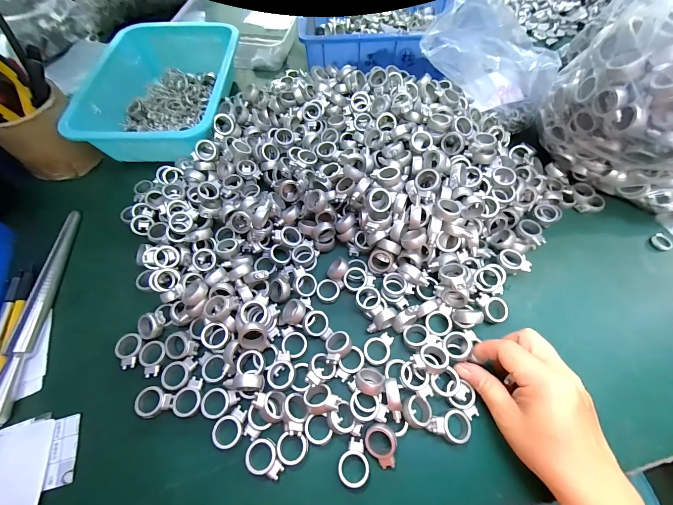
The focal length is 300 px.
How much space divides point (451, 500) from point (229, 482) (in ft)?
0.611

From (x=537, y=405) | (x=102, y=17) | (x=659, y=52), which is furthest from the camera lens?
(x=102, y=17)

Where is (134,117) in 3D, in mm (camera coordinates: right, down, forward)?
(-306, -205, 450)

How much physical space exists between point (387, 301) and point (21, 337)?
1.272 feet

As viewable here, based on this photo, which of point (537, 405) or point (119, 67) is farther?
point (119, 67)

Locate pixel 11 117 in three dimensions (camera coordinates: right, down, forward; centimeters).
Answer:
(-37.0, -15.4, 33.8)

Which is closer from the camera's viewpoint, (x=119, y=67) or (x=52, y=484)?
(x=52, y=484)

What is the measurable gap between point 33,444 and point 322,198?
364mm

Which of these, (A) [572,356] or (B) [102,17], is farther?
(B) [102,17]

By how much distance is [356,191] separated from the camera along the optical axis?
1.074 ft

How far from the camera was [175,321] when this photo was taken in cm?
31.5

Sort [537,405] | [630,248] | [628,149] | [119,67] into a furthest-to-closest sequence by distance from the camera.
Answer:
[119,67] → [630,248] → [628,149] → [537,405]

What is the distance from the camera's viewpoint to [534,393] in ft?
0.730

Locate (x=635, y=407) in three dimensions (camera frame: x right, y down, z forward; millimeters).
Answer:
(272, 141, 270)

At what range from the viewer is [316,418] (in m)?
0.277

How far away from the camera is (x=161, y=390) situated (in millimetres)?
285

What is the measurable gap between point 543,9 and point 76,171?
0.859 meters

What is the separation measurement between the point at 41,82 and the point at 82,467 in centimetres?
41.7

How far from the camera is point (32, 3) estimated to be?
510 mm

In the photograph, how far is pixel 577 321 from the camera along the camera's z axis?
312mm

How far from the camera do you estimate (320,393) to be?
285 millimetres

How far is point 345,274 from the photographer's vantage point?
327 mm

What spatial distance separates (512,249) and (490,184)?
78 millimetres
